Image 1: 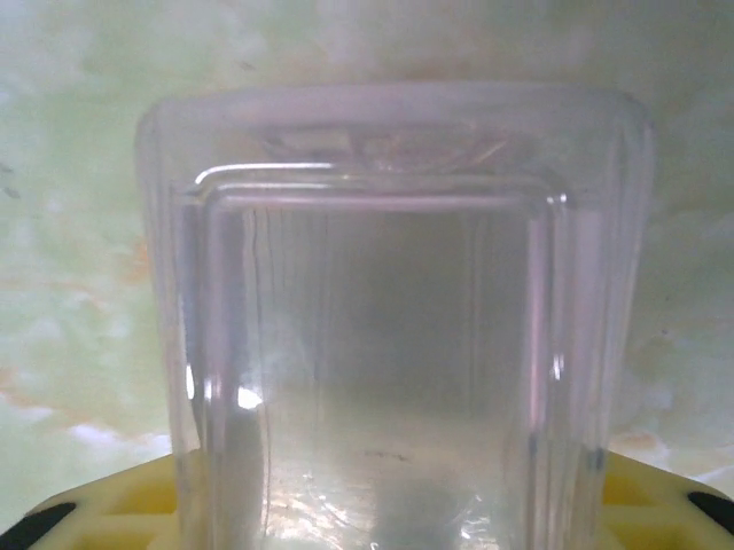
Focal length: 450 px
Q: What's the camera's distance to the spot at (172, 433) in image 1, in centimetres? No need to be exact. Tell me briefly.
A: It's roughly 13 cm from the lens.
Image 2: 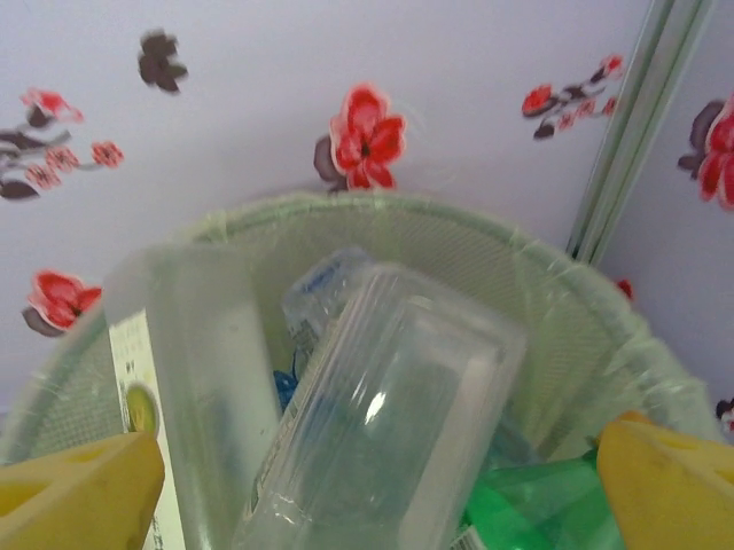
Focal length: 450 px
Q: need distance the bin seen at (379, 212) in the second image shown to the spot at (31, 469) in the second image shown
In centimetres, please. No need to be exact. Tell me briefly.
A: Somewhere around 21 cm.
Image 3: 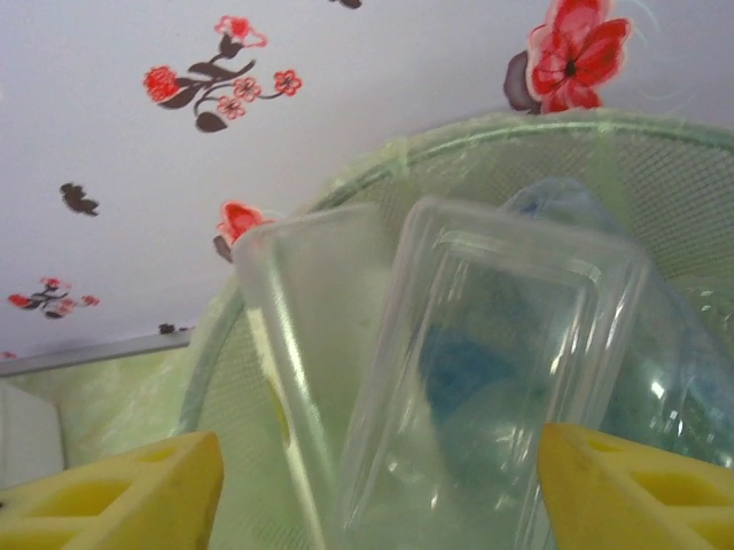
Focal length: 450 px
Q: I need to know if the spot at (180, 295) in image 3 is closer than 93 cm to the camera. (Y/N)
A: Y
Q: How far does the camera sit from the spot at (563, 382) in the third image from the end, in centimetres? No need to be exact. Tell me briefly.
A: Depth: 12 cm.
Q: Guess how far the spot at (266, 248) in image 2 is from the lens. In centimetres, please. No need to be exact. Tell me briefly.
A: Looks like 27 cm.
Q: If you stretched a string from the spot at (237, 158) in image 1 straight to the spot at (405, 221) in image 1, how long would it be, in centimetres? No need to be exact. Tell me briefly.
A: 5 cm or so.
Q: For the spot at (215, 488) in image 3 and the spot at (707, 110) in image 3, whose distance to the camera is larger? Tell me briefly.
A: My answer is the spot at (707, 110) in image 3.
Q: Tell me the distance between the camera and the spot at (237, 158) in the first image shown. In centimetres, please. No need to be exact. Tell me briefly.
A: 13 cm from the camera.
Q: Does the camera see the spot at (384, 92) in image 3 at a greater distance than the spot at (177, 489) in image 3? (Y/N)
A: Y
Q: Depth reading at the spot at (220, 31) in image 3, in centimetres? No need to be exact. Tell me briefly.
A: I'd say 31 cm.
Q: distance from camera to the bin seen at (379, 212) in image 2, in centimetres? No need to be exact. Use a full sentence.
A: The camera is 26 cm from the bin seen at (379, 212) in image 2.
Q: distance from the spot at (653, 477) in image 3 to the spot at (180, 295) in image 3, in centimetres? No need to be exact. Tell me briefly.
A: ~56 cm
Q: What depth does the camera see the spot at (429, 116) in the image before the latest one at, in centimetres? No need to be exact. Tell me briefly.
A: 41 cm.
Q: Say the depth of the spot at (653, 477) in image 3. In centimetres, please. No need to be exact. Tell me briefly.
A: Depth: 7 cm.
